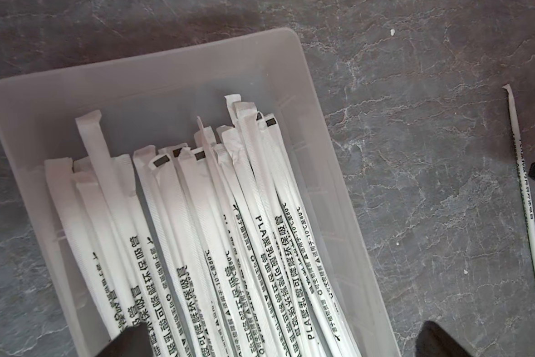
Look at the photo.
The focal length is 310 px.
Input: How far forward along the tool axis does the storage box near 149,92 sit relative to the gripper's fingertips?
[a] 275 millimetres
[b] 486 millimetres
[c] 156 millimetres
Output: c
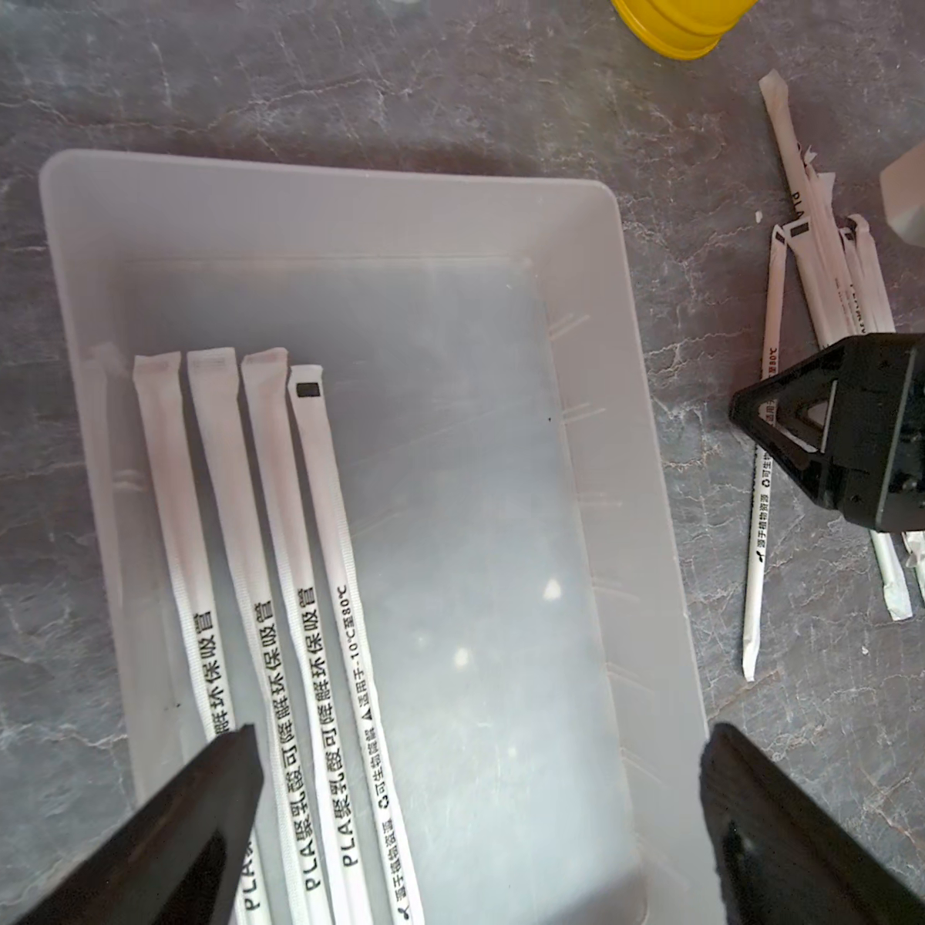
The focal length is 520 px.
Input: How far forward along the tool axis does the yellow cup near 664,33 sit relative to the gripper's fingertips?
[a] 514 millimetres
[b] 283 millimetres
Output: b
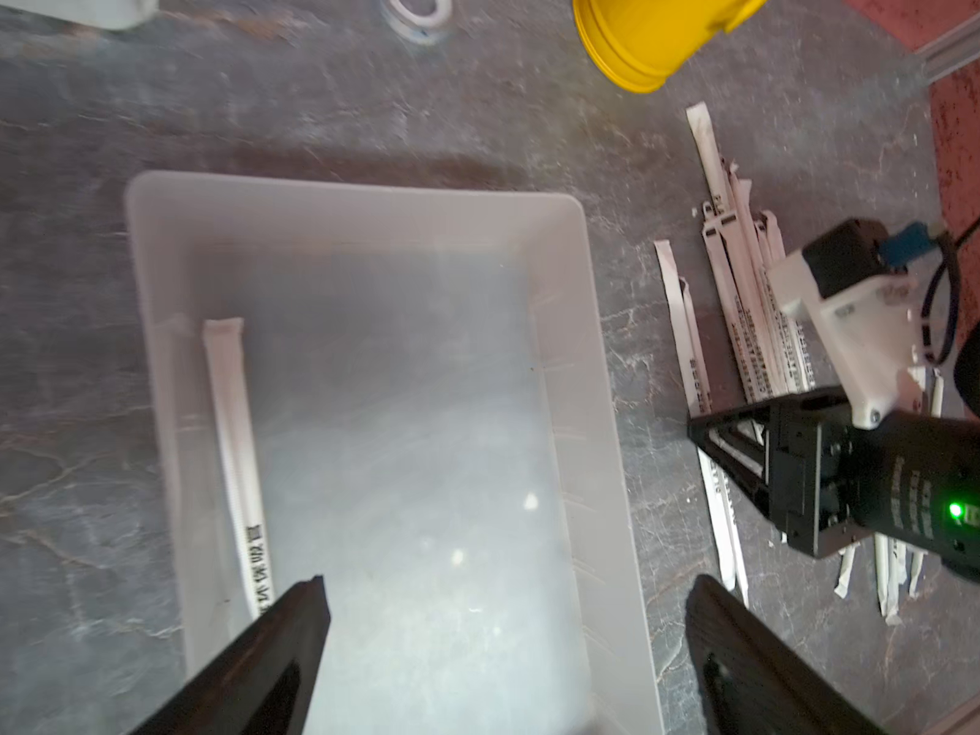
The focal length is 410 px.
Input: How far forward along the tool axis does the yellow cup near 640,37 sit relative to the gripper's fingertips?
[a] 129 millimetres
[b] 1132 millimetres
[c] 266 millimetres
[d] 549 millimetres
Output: c
